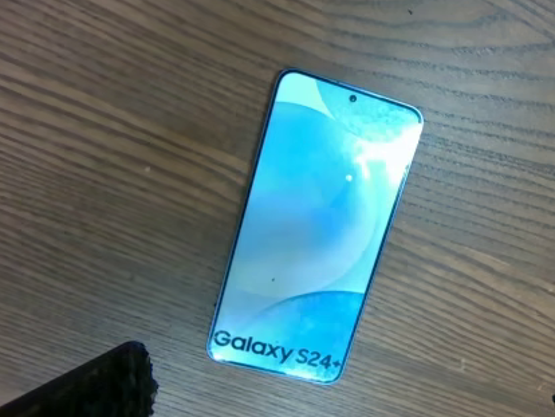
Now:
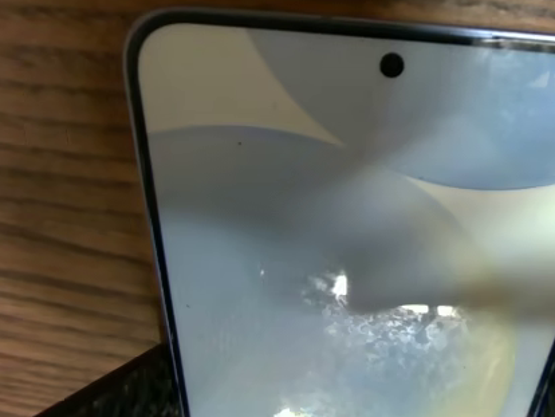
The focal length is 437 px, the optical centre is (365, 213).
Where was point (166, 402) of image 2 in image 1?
on the gripper
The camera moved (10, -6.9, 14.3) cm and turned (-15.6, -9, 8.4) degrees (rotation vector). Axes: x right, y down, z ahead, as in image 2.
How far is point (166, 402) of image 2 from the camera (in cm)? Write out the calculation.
In image 1: it moves with the camera, so can't triangulate
Depth: about 8.8 cm
